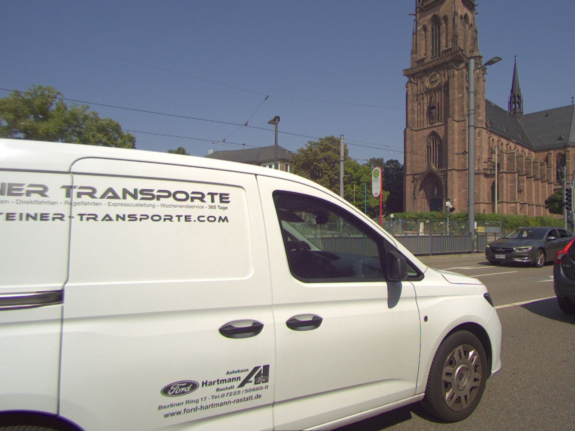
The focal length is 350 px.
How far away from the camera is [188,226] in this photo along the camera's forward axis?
68.2 inches

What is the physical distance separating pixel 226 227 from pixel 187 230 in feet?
0.64

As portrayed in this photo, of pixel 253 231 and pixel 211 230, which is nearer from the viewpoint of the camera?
pixel 211 230

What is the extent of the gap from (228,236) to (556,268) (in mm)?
5655

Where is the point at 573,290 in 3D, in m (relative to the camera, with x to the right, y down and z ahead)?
(4.16, 1.06, 4.95)

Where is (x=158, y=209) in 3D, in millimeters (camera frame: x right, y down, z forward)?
(-602, -28, 1687)

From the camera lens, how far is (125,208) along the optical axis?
164cm

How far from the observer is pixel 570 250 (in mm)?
5090

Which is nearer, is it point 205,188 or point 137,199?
point 137,199

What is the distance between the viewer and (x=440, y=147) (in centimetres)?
6806

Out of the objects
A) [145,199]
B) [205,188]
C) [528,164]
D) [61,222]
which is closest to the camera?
[61,222]

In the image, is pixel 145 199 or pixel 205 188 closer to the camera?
pixel 145 199

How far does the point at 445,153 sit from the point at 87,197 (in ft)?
242

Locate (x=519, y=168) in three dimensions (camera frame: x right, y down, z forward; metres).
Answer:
(47.92, -9.27, 70.80)

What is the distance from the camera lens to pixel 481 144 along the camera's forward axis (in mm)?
70150

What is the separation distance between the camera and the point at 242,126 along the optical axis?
1945 millimetres

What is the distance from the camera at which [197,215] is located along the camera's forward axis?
177 centimetres

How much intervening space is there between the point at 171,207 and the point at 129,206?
18cm

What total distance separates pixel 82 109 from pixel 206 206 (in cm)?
69

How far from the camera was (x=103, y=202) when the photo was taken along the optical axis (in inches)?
63.3

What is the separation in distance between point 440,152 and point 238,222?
74047 millimetres

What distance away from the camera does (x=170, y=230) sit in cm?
168

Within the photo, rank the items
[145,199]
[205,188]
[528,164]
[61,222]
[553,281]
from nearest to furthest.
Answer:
[61,222] → [145,199] → [205,188] → [553,281] → [528,164]
